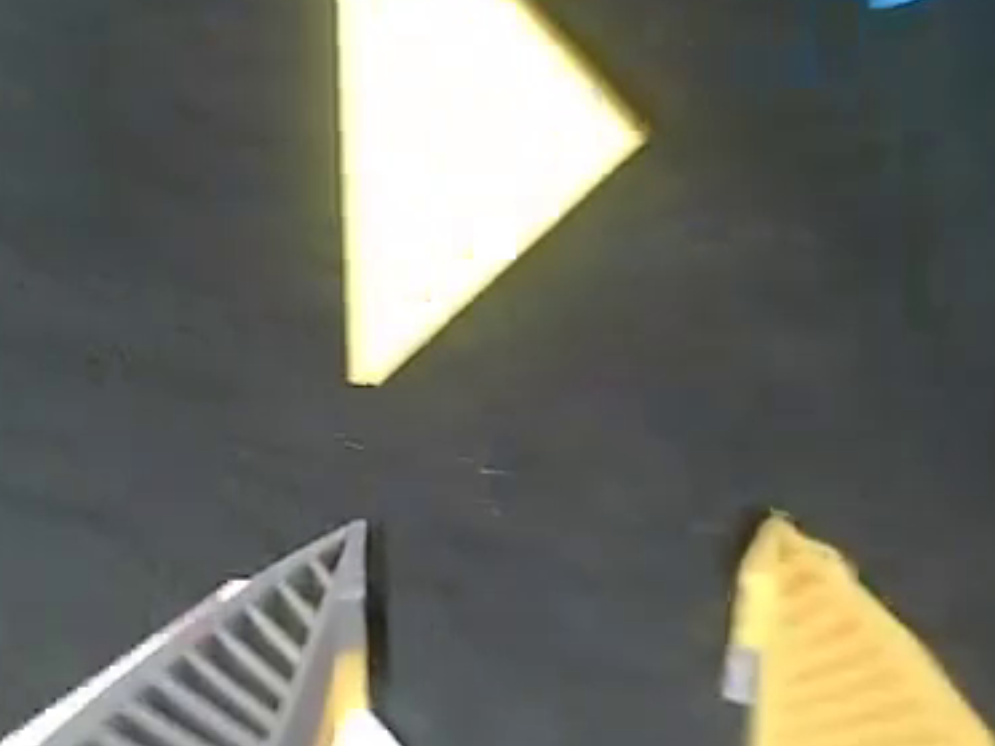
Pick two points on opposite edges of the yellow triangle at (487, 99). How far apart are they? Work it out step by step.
Physical span: about 5.0 cm
Opposite edges: (341, 104), (614, 96)
Apparent span = sqrt((614 - 341)^2 + (104 - 96)^2) = 273 px
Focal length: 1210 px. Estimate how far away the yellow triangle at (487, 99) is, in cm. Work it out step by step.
Distance from the camera = focal length * physical span / apparent span = 1210 * 5.0 / 273 = 22.2 cm
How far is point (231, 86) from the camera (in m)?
0.226
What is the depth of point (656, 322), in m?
0.220
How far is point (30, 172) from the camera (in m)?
0.242
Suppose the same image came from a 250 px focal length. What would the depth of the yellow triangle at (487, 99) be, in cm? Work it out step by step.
Distance from the camera = focal length * physical span / apparent span = 250 * 5.0 / 273 = 4.6 cm
